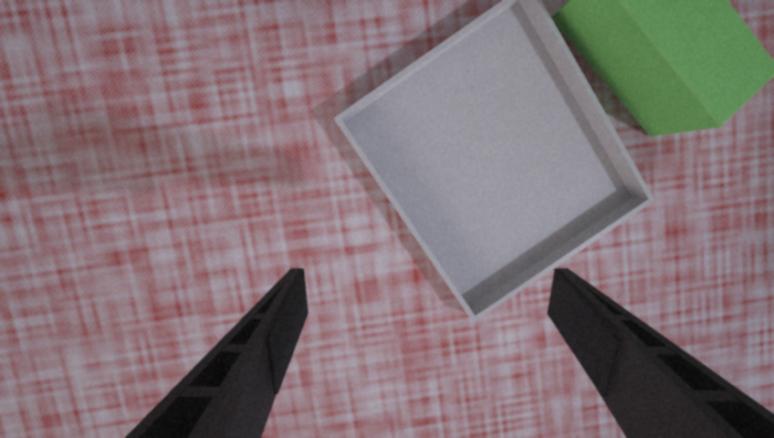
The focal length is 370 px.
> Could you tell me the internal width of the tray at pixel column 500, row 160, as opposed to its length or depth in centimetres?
Approx. 11.4cm.
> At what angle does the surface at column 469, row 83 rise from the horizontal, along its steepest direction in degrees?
Approx. 0 deg.
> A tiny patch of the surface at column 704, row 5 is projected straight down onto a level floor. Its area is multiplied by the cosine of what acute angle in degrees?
Approx. 0 deg.
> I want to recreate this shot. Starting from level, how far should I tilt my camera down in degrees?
Approx. 82 deg.
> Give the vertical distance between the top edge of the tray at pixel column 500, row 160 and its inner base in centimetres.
Approx. 1.2cm.
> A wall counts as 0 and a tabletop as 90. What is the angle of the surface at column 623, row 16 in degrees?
Approx. 1 deg.
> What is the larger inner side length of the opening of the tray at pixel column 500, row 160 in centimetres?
Approx. 12.7cm.
